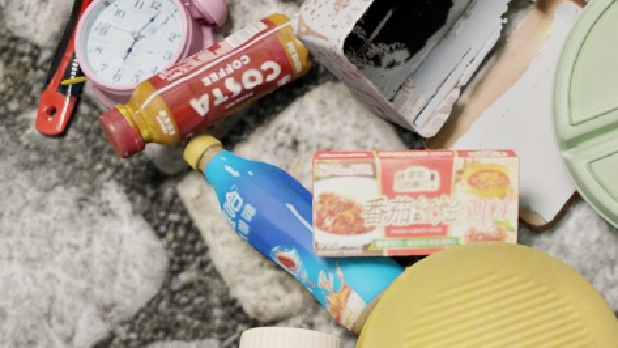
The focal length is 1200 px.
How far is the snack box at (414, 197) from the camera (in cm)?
89.1
